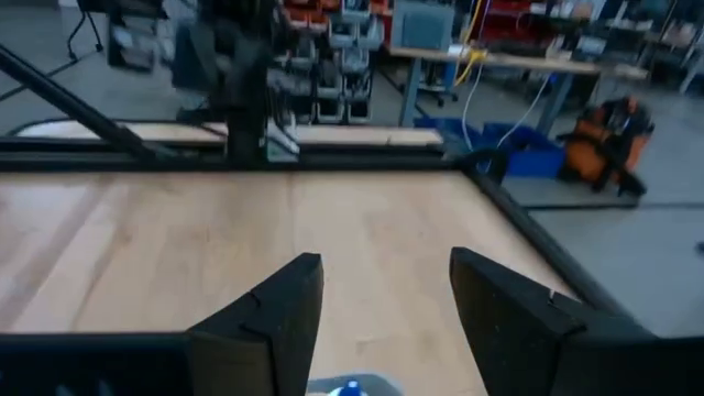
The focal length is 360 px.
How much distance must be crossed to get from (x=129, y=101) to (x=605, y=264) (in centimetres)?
330.0

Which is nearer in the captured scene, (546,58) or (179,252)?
(179,252)

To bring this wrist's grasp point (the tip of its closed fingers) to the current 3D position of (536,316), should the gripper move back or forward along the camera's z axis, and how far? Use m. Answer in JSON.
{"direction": "back", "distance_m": 0.044}

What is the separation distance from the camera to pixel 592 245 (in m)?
1.92

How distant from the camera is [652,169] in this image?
2.86 m

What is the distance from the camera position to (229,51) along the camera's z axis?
1.107 feet

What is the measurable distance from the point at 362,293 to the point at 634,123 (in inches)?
104.72

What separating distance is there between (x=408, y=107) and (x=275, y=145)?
2.14 meters

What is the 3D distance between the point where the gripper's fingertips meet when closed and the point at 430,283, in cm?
29.9

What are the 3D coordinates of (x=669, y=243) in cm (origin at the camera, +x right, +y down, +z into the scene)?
(179.4, 25.1, 200.9)

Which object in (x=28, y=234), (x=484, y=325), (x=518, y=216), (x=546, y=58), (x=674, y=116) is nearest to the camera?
(x=484, y=325)

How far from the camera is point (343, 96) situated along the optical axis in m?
2.08

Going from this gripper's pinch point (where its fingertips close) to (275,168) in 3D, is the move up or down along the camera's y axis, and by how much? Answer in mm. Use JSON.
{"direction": "up", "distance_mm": 65}

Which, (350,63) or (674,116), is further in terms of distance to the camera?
(674,116)

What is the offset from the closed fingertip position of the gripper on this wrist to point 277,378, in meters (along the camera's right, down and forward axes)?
(-0.024, 0.014, -0.046)

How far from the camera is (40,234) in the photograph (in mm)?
383

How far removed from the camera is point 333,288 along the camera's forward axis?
1.202ft

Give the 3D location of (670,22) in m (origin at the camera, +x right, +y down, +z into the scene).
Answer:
(3.486, -1.947, 3.905)

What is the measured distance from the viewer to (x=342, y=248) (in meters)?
0.42

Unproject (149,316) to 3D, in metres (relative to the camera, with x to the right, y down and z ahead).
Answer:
(-0.182, 0.104, 0.315)

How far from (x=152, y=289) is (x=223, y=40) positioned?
246 millimetres

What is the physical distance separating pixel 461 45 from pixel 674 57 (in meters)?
3.82

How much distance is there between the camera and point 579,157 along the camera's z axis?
2.45 m

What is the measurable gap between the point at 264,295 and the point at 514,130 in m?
2.85

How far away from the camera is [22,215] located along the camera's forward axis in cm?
40.6

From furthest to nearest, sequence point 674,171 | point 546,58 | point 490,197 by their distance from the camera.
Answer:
1. point 674,171
2. point 546,58
3. point 490,197
